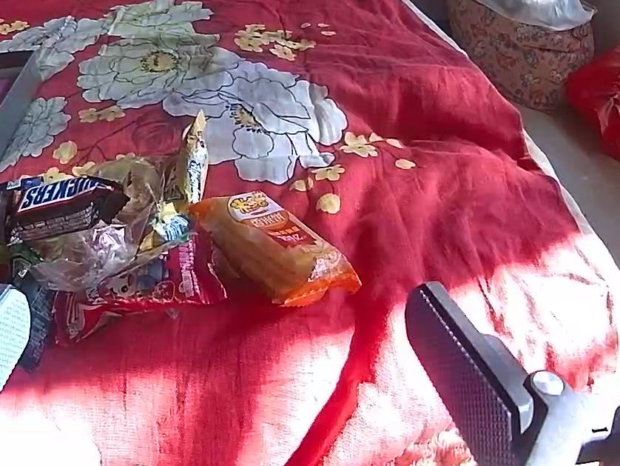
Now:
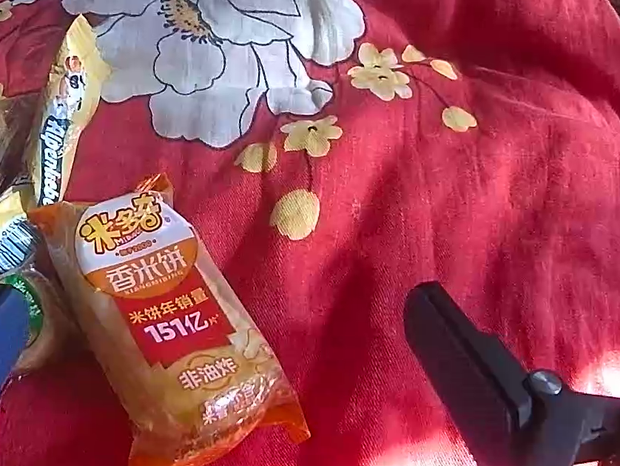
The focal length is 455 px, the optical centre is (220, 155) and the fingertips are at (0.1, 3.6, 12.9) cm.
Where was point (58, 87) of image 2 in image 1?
[194, 146]
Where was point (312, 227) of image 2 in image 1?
[338, 208]
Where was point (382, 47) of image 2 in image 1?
[357, 134]
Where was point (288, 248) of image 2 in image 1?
[328, 216]
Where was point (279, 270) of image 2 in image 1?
[326, 225]
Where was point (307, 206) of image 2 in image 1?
[334, 200]
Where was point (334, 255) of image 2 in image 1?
[350, 224]
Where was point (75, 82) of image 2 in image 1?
[202, 144]
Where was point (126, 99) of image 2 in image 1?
[220, 162]
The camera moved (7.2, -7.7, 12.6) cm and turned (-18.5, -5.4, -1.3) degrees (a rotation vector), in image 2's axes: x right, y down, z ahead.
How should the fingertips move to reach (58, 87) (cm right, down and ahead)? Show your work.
Same point in image 1: (194, 146)
Lens distortion: small
Corrected for the turn = (194, 146) rotated by (18.5, 5.4, 1.3) degrees = (239, -7)
Parallax in x = 239 - 58 = 181 px
Pixels from centre = 239 - 220 = 19 px
Depth = (focal length * move right - pixels from centre * move ahead) / parallax = (455 * 7.2 - 19 * 12.6) / 181 = (3276 - 239.4) / 181 = 3036.6 / 181 = 16.8 cm
Right of the camera ~ -6.3 cm
Down from the camera ~ -2.7 cm
From the fingertips = (right, down, depth) - fingertips = (-6.3, -2.7, 16.8) - (0.1, 3.6, 12.9) = (-6.4, -6.3, 3.9) cm
Would the fingertips close on that exact spot? no
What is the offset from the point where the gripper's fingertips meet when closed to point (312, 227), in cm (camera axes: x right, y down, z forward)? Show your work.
Same point in image 1: (338, 208)
Lens distortion: small
Corrected for the turn = (338, 208) rotated by (18.5, 5.4, 1.3) degrees = (388, 62)
Parallax in y = 62 - 227 = -165 px
Pixels from centre = 62 - 155 = -93 px
Depth = (focal length * move down - pixels from centre * move ahead) / parallax = (455 * (-7.7) - (-93) * 12.6) / (-165) = (-3503.5 - (-1171.8)) / (-165) = -2331.7 / (-165) = 14.1 cm
Right of the camera = (x - centre x) * depth / focal length = (312 - 220) * 14.1 / 455 = 2.9 cm
Down from the camera = (y - centre y) * depth / focal length = (227 - 155) * 14.1 / 455 = 2.2 cm
From the fingertips = (right, down, depth) - fingertips = (2.9, 2.2, 14.1) - (0.1, 3.6, 12.9) = (2.8, -1.4, 1.2) cm
Would the fingertips close on that exact spot? maybe
